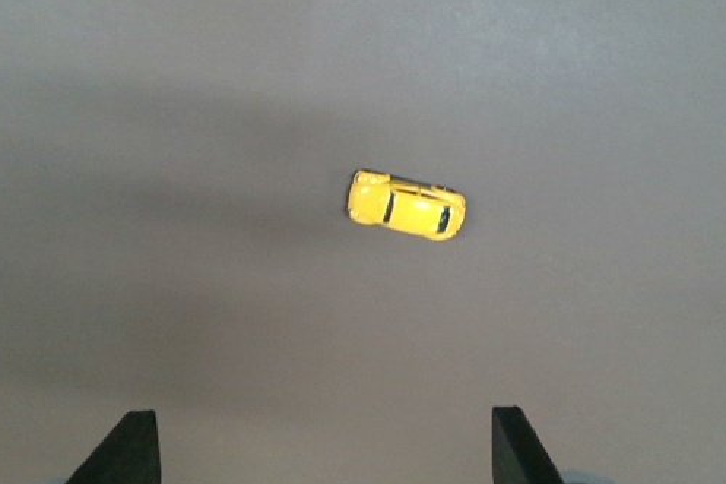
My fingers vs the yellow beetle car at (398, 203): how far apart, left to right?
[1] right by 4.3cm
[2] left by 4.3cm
[1]
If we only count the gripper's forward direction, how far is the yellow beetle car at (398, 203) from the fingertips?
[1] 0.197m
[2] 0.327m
[2]
